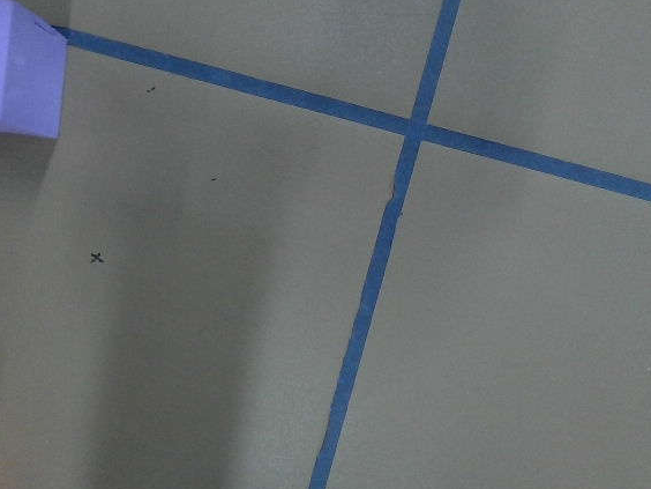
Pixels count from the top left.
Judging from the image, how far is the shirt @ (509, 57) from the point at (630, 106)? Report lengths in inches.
I don't see the shirt anywhere in the frame.
From the camera's point of view, how much farther is the point at (278, 206) than the point at (0, 79)? Report lengths in inches.
The point at (278, 206) is 2.6 inches farther back.
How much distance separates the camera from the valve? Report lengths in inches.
The camera can't see the valve from here.
Range to the point at (70, 348)? Report lengths in inches.
The point at (70, 348) sits about 12.7 inches away.
Is there a tape crossing in view? True or false?
True
